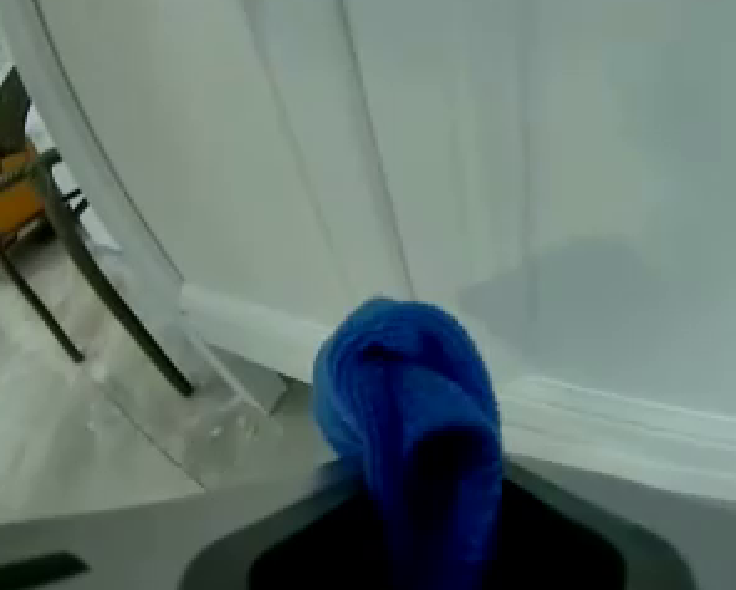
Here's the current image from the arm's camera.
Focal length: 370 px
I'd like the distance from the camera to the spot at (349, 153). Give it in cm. 13.8
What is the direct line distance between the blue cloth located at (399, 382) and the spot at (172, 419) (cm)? 61.3
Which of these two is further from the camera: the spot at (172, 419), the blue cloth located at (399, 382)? spot at (172, 419)
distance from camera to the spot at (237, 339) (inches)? 14.4
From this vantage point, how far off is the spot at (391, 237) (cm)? 15.9
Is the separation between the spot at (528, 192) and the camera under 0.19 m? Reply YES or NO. YES
